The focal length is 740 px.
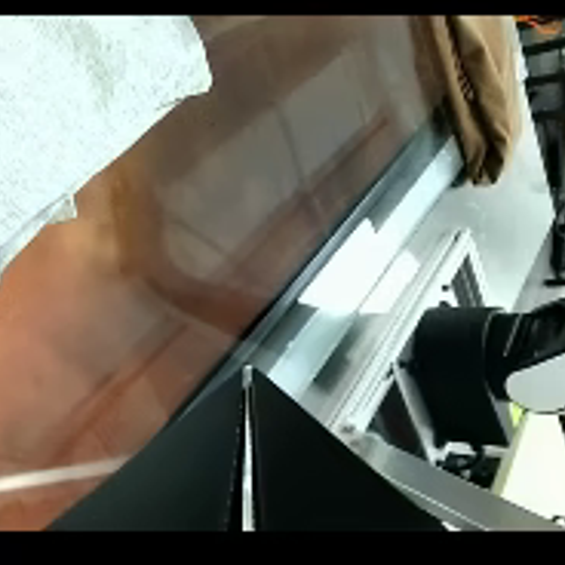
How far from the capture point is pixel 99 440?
453 mm

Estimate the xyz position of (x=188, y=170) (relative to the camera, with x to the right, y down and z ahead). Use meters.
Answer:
(-0.067, -0.080, 0.522)

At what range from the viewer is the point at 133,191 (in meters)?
0.479

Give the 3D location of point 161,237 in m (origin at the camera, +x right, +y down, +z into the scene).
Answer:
(-0.082, -0.030, 0.499)

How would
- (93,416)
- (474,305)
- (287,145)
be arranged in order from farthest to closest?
(474,305)
(287,145)
(93,416)

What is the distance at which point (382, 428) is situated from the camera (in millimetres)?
682

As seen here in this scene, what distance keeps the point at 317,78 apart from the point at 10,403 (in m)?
0.400

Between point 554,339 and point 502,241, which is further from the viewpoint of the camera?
point 502,241

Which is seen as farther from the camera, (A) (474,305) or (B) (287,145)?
(A) (474,305)

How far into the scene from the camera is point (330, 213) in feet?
2.205

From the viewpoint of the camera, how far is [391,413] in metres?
0.695

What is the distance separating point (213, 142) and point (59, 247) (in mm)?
162

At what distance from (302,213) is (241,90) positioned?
0.122 metres

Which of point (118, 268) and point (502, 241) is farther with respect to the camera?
point (502, 241)

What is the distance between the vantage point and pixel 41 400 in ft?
1.373

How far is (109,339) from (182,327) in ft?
0.225

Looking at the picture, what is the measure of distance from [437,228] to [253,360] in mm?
342

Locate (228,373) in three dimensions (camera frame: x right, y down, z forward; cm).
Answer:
(-4.0, 6.8, 55.3)

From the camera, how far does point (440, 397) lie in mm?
719

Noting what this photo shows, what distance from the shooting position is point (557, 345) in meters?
0.645

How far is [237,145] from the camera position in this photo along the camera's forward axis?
567mm

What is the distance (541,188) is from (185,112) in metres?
0.756

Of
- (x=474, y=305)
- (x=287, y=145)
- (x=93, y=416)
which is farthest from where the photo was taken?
(x=474, y=305)
